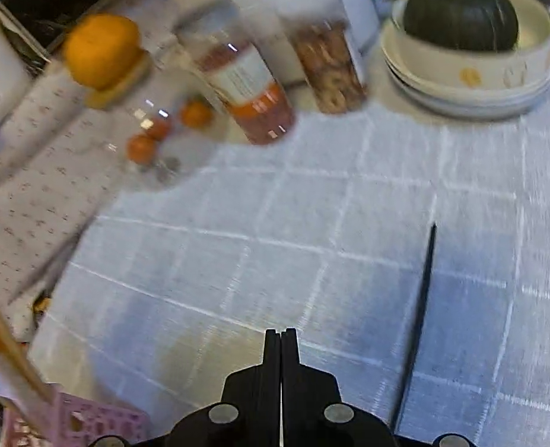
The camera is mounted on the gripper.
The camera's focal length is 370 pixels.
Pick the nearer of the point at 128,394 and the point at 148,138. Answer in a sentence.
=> In the comparison between the point at 128,394 and the point at 148,138, the closer to the camera is the point at 128,394.
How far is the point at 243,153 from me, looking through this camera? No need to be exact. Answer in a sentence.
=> The z-distance from the camera to the point at 243,153 is 370 millimetres.
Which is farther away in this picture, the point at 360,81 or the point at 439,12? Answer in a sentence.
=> Seen from the camera, of the point at 360,81 and the point at 439,12 the further one is the point at 360,81.
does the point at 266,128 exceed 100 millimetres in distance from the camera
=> Yep.
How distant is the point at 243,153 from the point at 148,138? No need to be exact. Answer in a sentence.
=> Measured point to point, the point at 148,138 and the point at 243,153 are 133 millimetres apart.
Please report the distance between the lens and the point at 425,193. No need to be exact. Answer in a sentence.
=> The point at 425,193 appears at a camera distance of 263 millimetres.
